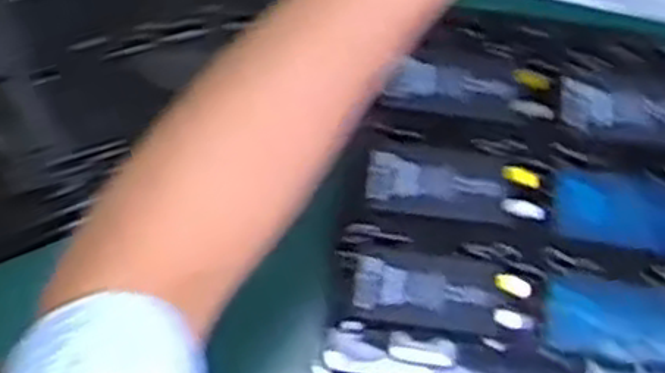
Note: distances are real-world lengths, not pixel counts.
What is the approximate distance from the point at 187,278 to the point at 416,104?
0.751 ft

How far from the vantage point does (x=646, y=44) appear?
0.608 meters

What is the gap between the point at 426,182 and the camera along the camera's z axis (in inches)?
22.92

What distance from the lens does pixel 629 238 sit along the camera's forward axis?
57.1 centimetres

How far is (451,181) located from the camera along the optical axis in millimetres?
582

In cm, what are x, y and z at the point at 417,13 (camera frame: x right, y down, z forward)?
(3.5, -7.1, 41.5)

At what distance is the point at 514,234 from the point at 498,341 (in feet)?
0.196

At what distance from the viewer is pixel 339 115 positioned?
427mm

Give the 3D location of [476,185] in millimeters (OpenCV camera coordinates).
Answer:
(83, -1, 581)

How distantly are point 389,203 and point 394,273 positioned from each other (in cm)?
4.0

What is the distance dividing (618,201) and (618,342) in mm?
79

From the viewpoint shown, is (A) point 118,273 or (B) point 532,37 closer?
(A) point 118,273

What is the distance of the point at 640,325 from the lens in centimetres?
55.9

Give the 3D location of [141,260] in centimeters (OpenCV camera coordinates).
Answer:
(-7.5, 2.9, 41.3)

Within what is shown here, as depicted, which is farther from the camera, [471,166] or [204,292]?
[471,166]

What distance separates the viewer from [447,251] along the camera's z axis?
0.572 meters

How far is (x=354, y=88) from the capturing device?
426 mm

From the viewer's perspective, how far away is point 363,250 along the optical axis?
1.868ft

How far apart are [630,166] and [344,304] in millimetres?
183

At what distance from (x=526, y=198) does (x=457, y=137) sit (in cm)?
5.4
